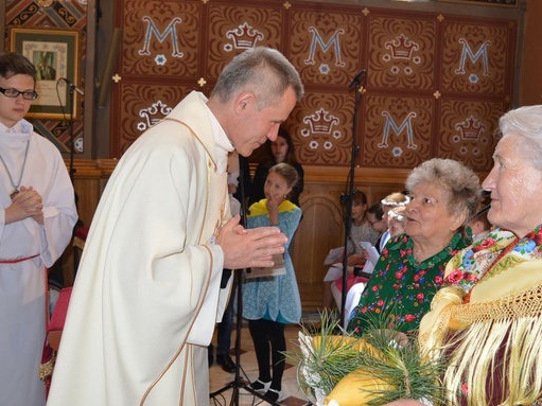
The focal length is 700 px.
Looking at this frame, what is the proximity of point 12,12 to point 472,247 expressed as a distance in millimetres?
6473

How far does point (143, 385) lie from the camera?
204 cm

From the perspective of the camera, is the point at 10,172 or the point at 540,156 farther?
the point at 10,172

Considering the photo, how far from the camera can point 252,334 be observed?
5.15 meters

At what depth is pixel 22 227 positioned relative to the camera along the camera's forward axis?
137 inches

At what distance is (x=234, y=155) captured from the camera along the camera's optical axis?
3891 mm

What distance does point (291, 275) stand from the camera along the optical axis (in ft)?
16.5

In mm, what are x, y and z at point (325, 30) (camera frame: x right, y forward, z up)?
(604, 7722, 1930)

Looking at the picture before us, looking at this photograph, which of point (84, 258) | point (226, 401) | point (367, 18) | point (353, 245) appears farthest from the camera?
point (367, 18)

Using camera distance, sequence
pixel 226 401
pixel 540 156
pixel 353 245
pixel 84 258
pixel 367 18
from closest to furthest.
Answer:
pixel 540 156
pixel 84 258
pixel 226 401
pixel 353 245
pixel 367 18

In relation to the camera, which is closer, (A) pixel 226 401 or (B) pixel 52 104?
(A) pixel 226 401

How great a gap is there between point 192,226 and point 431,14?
20.9 feet

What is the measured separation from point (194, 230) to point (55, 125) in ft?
18.3

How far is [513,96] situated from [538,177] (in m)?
6.84

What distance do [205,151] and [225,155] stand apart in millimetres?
145

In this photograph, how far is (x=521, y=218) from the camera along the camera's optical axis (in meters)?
1.76

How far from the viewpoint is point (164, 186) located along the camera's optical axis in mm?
2066

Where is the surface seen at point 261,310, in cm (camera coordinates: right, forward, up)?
(-7, 497, -76)

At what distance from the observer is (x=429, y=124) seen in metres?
7.97

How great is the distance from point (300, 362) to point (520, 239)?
65 centimetres

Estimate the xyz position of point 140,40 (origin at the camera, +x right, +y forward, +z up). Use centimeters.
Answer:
(-139, 750, 173)

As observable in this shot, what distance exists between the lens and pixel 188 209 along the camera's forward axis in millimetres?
2170

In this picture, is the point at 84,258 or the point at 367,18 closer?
the point at 84,258
